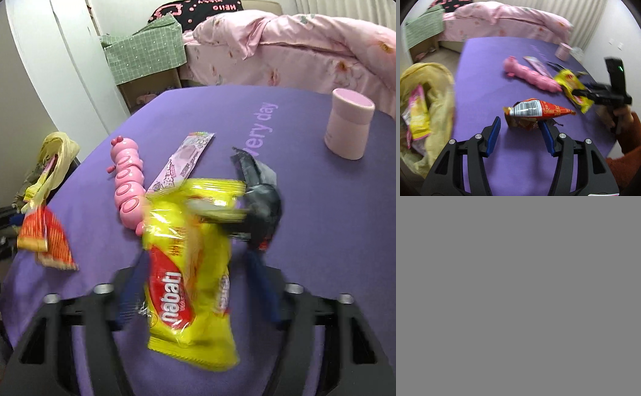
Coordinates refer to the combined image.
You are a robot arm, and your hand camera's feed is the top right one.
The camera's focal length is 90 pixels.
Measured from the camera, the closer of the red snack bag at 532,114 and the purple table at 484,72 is the red snack bag.
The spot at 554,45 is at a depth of 45.3 centimetres.
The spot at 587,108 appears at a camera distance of 18.7 centimetres.
